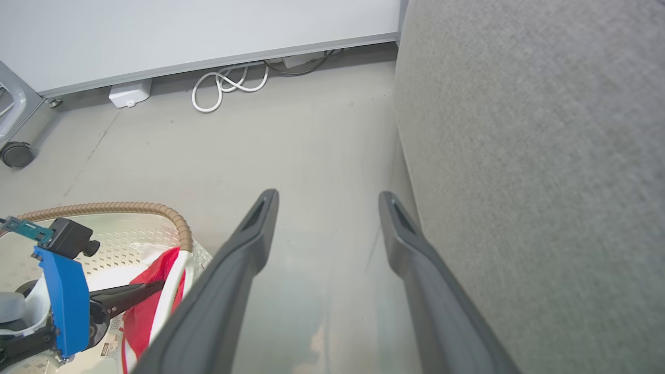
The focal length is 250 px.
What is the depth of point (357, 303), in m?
0.34
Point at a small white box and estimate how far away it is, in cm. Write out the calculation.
Location: (129, 95)
Edge pixels: (109, 98), (150, 90)
Size in the image = √((150 − 109)² + (98 − 90)²) = 42 px
True size ≈ 10.1 cm
Distance = focal length × true size / size in the image = 250 × 10.1 / 42 = 60.1 cm
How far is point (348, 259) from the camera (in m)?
0.38
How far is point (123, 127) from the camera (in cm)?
60.8
